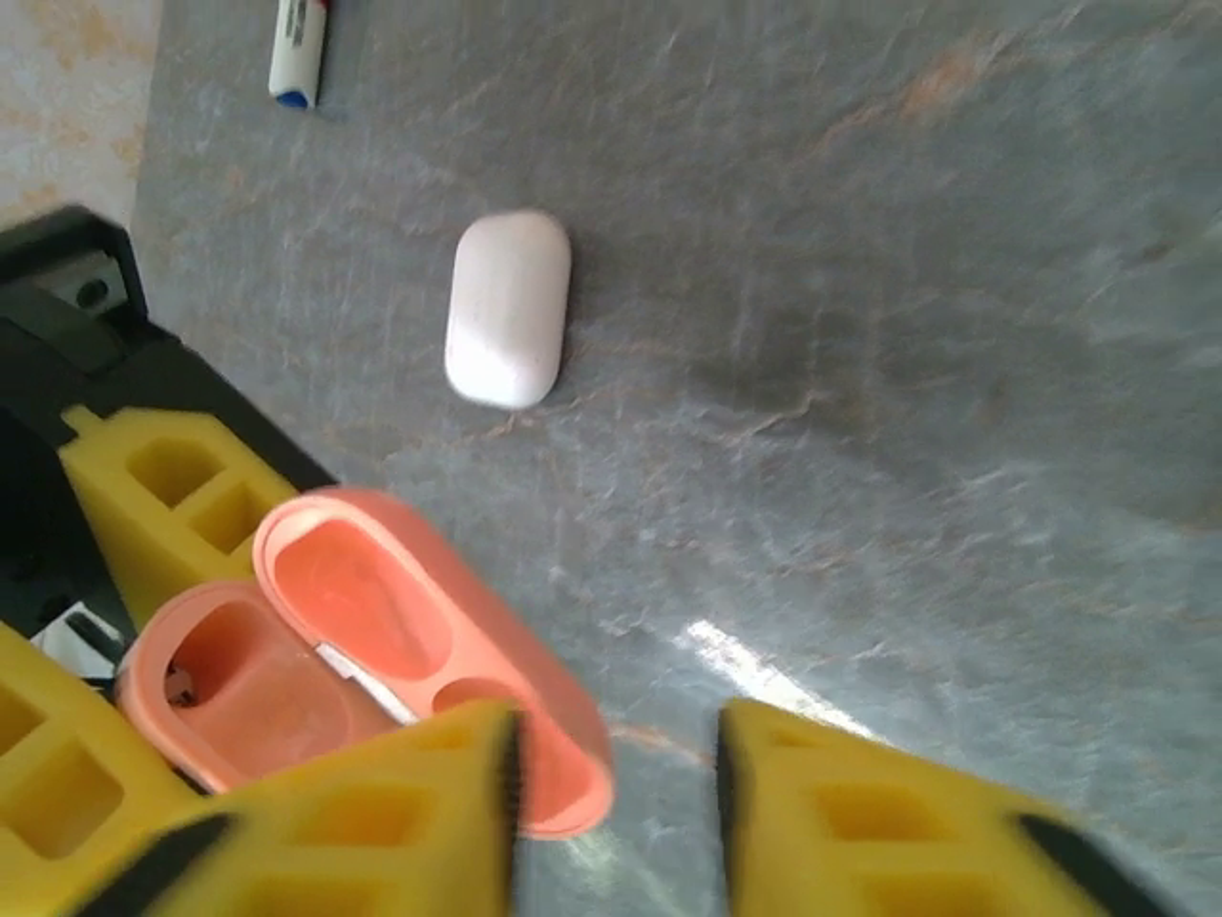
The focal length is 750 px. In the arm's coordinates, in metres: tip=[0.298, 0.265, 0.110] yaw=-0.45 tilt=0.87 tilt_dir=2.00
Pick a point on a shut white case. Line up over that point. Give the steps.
Shut white case: at (506, 304)
Where the gripper would land: (909, 632)
Gap right in the picture ~ -0.107 m
Gap up in the picture ~ 0.085 m
Picture right, in the arm's axes = (cos(yaw), sin(yaw)) = (cos(-0.45), sin(-0.45)) = (0.900, -0.435)
Picture up, in the arm's axes = (-sin(yaw), cos(yaw)) = (0.435, 0.900)
Move = gap right * picture right + gap up * picture up = -0.107 * (0.900, -0.435) + 0.085 * (0.435, 0.900) = (-0.059, 0.123) m
Goal = tip + move = (0.298, 0.265) + (-0.059, 0.123) = (0.239, 0.388) m
Distance to move = sqrt((-0.059)**2 + 0.123**2) = 0.136 m
Lined up to begin with (within 0.02 m)? 0.136 >= 0.02, so no
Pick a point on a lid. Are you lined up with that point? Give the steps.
Lid: at (442, 660)
Where the gripper would land: (909, 632)
Gap right in the picture ~ -0.021 m
Gap up in the picture ~ 0.007 m (as if seen from straight overhead; perspective puts the point's pixel below the landing spot)
Picture right, in the arm's axes = (cos(yaw), sin(yaw)) = (cos(-0.45), sin(-0.45)) = (0.900, -0.435)
Picture up, in the arm's axes = (-sin(yaw), cos(yaw)) = (0.435, 0.900)
Move = gap right * picture right + gap up * picture up = -0.021 * (0.900, -0.435) + 0.007 * (0.435, 0.900) = (-0.016, 0.015) m
Goal = tip + move = (0.298, 0.265) + (-0.016, 0.015) = (0.282, 0.280) m
Distance to move = sqrt((-0.016)**2 + 0.015**2) = 0.022 m
Lined up (within 0.02 m)? 0.022 >= 0.02, so no
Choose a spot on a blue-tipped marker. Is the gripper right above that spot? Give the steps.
Blue-tipped marker: at (300, 50)
Where the gripper would land: (909, 632)
Gap right in the picture ~ -0.255 m
Gap up in the picture ~ 0.226 m
Picture right, in the arm's axes = (cos(yaw), sin(yaw)) = (cos(-0.45), sin(-0.45)) = (0.900, -0.435)
Picture up, in the arm's axes = (-sin(yaw), cos(yaw)) = (0.435, 0.900)
Move = gap right * picture right + gap up * picture up = -0.255 * (0.900, -0.435) + 0.226 * (0.435, 0.900) = (-0.131, 0.314) m
Goal = tip + move = (0.298, 0.265) + (-0.131, 0.314) = (0.167, 0.579) m
Distance to move = sqrt((-0.131)**2 + 0.314**2) = 0.340 m
Lined up (within 0.02 m)? 0.340 >= 0.02, so no
